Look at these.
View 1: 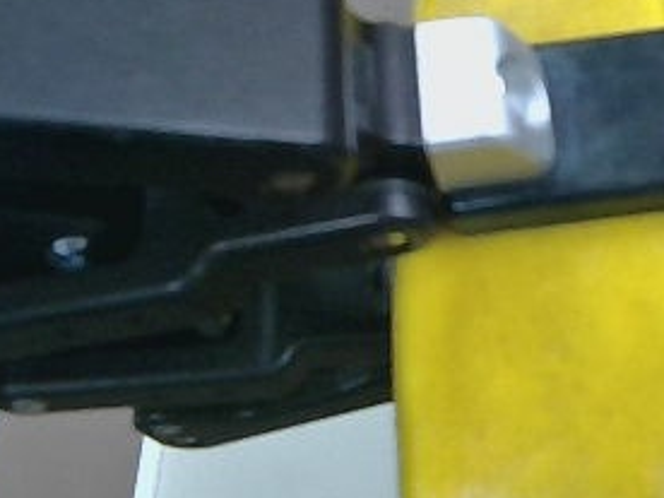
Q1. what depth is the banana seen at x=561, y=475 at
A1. In camera coordinates, the banana seen at x=561, y=475 has a depth of 11.9cm.

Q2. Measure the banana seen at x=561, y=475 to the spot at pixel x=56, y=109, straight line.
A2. Measured point to point, the banana seen at x=561, y=475 and the spot at pixel x=56, y=109 are 6.3cm apart.

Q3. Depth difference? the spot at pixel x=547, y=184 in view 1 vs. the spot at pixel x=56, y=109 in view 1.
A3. The spot at pixel x=547, y=184 in view 1 is farther from the camera than the spot at pixel x=56, y=109 in view 1 by 2.5cm.

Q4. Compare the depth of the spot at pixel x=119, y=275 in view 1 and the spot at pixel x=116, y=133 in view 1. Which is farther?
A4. In terms of distance to the camera, between the spot at pixel x=119, y=275 in view 1 and the spot at pixel x=116, y=133 in view 1 the larger belongs to the spot at pixel x=119, y=275 in view 1.

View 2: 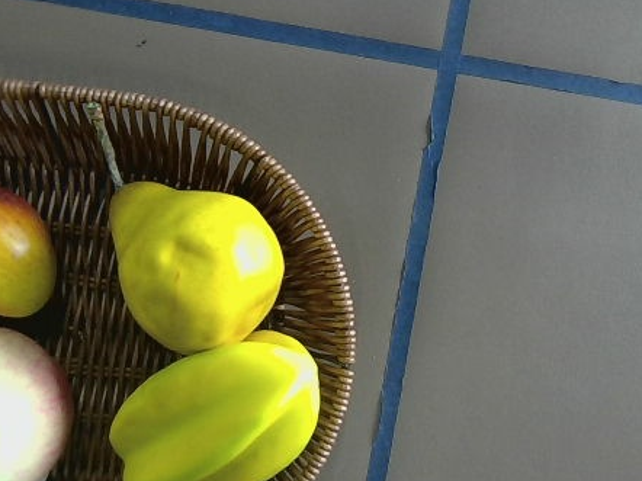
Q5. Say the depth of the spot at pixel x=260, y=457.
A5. The spot at pixel x=260, y=457 sits 28.7cm from the camera.

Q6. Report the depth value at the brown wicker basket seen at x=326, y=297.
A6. By my estimate, the brown wicker basket seen at x=326, y=297 is 31.6cm from the camera.

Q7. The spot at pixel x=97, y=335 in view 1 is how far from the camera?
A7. The distance from the camera to the spot at pixel x=97, y=335 in view 1 comes out to 13.5cm.

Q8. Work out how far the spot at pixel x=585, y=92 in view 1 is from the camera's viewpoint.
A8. Looking through the camera, the spot at pixel x=585, y=92 in view 1 is about 12.4cm away.

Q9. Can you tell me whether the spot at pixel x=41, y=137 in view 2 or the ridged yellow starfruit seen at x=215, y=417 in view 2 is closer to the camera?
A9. Checking the spot at pixel x=41, y=137 in view 2 against the ridged yellow starfruit seen at x=215, y=417 in view 2, the one with less depth is the ridged yellow starfruit seen at x=215, y=417 in view 2.

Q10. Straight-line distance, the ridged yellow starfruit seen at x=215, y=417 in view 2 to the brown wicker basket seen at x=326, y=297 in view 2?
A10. Measured in 3D, the distance from the ridged yellow starfruit seen at x=215, y=417 in view 2 to the brown wicker basket seen at x=326, y=297 in view 2 is 7.4cm.

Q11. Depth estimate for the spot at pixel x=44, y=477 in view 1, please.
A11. The spot at pixel x=44, y=477 in view 1 lies at roughly 105.2cm from the camera.

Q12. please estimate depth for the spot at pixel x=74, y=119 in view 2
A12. The distance from the camera to the spot at pixel x=74, y=119 in view 2 is 32.2cm.

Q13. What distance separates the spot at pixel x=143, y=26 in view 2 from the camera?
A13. The picture puts the spot at pixel x=143, y=26 in view 2 at a depth of 35.5cm.

